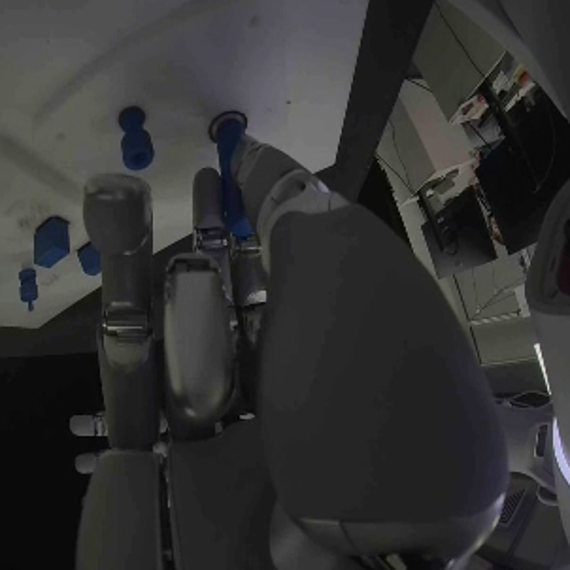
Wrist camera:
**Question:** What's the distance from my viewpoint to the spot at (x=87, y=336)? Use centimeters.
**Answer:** 36.1 centimeters.

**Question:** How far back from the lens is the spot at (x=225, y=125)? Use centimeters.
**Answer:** 11.8 centimeters.

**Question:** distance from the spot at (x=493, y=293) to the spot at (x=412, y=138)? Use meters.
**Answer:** 2.879 meters.

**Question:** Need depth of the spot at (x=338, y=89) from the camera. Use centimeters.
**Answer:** 14.2 centimeters.

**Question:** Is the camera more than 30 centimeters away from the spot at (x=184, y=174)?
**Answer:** No.

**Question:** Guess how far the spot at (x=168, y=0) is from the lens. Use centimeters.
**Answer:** 6.1 centimeters.

